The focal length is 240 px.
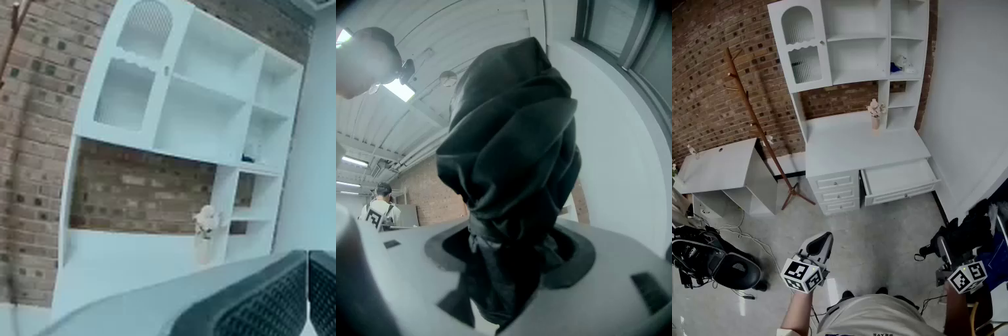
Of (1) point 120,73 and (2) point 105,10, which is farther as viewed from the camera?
(2) point 105,10

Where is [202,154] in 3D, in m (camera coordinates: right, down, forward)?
(0.177, -0.071, 1.326)

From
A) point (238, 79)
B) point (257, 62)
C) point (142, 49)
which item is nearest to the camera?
point (142, 49)

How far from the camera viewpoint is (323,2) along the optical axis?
1219 millimetres

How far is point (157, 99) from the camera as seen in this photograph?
39.11 inches

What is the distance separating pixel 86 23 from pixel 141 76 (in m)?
0.480

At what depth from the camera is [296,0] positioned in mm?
1412

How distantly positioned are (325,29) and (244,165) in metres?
1.279

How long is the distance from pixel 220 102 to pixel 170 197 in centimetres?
57.5

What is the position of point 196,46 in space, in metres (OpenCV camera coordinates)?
(0.105, -0.633, 1.235)

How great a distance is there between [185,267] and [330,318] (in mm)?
1156

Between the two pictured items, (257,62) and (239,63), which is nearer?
(257,62)

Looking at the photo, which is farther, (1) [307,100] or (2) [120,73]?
(1) [307,100]

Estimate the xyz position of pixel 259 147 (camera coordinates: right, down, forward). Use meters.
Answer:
(0.488, -0.107, 1.303)

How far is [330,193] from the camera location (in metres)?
1.187

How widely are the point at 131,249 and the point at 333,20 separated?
1972 millimetres

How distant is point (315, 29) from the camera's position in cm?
146.5

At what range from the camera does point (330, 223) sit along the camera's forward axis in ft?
3.827

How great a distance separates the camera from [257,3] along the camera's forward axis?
1367mm

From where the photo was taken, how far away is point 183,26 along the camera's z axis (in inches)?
38.19

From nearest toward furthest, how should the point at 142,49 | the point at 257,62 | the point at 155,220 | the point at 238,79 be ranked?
the point at 142,49
the point at 257,62
the point at 238,79
the point at 155,220

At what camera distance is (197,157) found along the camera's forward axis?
1.097m

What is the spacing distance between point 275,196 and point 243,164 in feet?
0.936
